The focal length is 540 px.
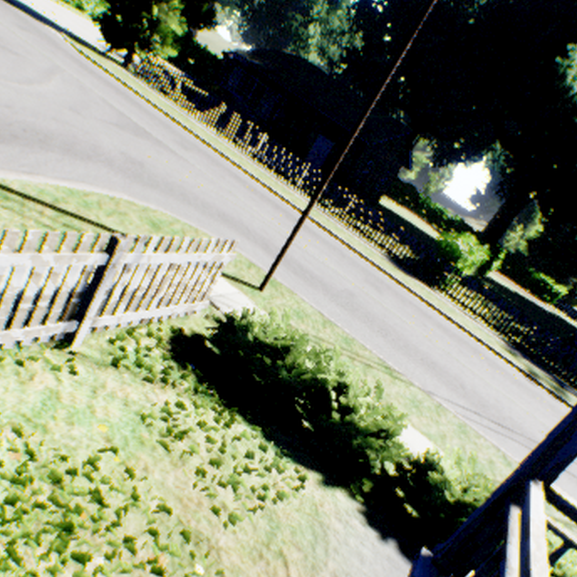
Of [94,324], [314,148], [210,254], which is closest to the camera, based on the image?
[94,324]

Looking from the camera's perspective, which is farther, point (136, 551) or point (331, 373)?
point (331, 373)

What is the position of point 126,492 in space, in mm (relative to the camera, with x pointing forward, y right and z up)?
(4239, -1317, -1671)

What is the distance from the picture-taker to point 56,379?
5.03 meters

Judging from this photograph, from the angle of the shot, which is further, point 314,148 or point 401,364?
point 314,148

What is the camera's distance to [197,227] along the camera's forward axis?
1136 cm

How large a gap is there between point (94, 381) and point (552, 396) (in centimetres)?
1616

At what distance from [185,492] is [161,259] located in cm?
264

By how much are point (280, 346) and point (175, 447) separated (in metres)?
2.05

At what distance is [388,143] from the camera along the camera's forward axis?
3873 centimetres

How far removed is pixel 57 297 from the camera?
16.8ft

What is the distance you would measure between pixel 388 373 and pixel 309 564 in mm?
5690

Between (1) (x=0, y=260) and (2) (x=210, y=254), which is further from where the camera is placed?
(2) (x=210, y=254)

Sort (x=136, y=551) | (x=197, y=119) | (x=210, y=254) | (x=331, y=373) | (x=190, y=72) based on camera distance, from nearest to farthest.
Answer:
(x=136, y=551)
(x=331, y=373)
(x=210, y=254)
(x=197, y=119)
(x=190, y=72)

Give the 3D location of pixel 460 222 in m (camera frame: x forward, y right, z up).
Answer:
(62.26, 19.74, 7.24)

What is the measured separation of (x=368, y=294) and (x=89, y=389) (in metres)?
10.8

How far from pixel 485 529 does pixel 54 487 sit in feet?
10.3

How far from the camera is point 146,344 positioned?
6.31 m

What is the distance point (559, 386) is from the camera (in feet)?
61.4

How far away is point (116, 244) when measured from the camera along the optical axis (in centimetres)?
526

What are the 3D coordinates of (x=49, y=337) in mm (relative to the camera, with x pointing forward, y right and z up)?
(5359, -2346, -516)

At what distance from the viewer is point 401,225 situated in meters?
40.6

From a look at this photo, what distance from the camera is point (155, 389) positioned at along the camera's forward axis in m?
5.71
